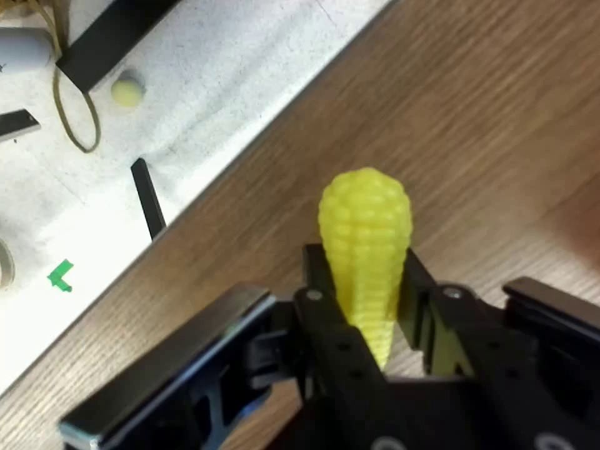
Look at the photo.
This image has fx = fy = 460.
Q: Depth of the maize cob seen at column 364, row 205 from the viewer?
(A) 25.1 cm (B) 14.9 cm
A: B
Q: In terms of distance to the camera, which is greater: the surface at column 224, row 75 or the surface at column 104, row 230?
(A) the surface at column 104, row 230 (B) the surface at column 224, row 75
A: A
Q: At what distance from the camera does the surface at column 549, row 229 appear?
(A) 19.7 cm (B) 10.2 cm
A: A
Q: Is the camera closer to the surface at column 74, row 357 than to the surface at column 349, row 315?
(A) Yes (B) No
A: B
